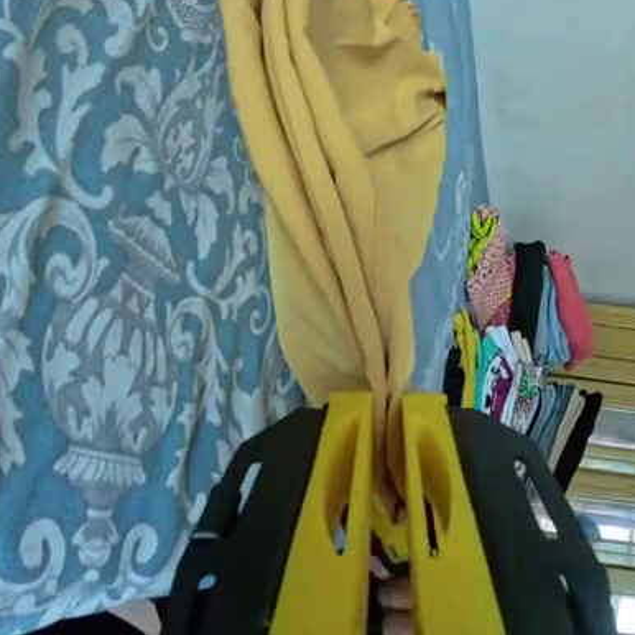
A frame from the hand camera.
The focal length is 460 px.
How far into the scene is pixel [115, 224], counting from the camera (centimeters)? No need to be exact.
18

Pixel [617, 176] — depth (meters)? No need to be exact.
1.19

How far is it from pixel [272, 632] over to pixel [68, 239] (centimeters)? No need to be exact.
15

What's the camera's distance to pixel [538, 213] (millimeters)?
1470

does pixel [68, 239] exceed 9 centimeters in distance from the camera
yep

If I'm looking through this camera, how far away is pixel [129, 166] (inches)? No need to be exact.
7

